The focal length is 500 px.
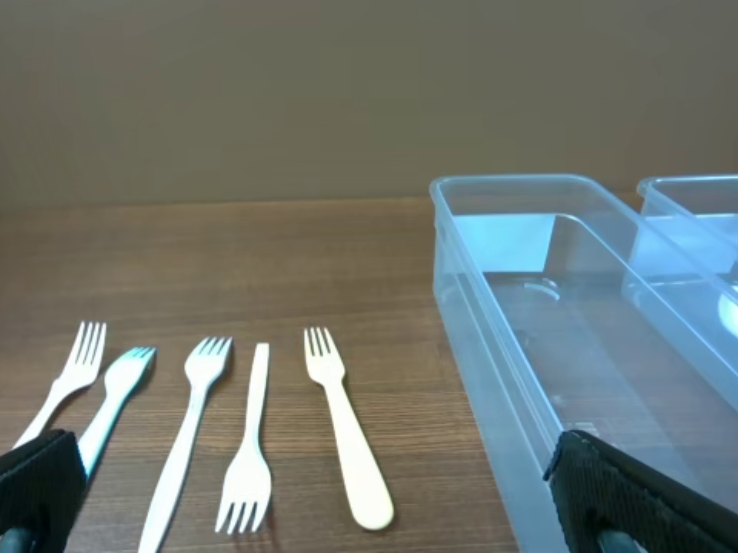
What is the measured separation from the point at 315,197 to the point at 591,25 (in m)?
0.35

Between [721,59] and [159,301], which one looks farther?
[721,59]

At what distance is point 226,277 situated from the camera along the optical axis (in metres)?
0.46

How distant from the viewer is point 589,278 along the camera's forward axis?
430 millimetres

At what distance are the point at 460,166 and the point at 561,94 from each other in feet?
0.44

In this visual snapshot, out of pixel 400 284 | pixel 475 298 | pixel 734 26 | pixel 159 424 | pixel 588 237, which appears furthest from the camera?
pixel 734 26

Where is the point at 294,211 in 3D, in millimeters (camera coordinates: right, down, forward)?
(-90, -78, 589)

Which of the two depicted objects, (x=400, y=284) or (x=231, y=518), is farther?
(x=400, y=284)

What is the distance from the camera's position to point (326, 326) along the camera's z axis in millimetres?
402

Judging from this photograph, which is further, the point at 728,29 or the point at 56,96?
the point at 728,29

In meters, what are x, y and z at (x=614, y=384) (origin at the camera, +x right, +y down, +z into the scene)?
(0.167, 0.074, 0.357)

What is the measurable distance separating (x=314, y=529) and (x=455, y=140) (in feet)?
1.55

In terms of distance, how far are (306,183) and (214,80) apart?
158 millimetres

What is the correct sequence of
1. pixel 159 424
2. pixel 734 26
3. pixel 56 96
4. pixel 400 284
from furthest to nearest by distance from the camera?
pixel 734 26, pixel 56 96, pixel 400 284, pixel 159 424

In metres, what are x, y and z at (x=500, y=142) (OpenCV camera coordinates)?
(0.154, -0.160, 0.610)

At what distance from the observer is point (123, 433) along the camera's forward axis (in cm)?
30.0

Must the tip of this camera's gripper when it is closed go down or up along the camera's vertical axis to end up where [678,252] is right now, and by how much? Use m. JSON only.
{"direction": "up", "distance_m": 0.049}

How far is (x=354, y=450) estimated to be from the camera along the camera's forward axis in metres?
0.30

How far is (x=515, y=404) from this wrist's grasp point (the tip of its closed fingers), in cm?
14.9

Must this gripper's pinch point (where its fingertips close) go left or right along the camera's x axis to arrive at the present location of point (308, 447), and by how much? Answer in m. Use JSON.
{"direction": "left", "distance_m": 0.027}

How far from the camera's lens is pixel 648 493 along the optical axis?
0.239ft

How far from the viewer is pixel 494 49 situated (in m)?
0.55

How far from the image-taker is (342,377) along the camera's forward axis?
1.151ft

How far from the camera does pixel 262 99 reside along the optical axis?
55.4 centimetres

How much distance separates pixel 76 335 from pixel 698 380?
46.2cm

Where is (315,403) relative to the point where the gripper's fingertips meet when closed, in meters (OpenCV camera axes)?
(-0.026, 0.050, 0.236)

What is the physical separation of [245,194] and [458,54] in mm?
294
